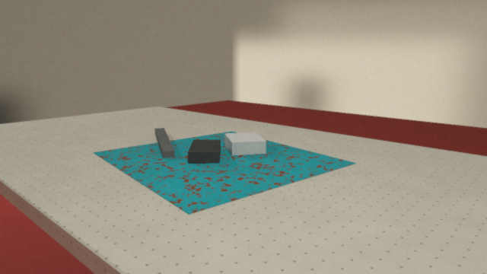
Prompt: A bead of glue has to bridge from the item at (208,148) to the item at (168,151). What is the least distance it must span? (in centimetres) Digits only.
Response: 3.1

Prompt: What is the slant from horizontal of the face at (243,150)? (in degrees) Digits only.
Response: 90

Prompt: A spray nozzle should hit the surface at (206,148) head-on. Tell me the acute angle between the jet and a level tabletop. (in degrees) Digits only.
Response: 89

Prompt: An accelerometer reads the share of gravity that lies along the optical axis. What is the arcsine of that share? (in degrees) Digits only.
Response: 12

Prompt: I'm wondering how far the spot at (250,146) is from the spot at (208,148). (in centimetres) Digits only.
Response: 8.9

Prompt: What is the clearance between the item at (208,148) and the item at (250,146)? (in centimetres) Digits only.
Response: 1.4

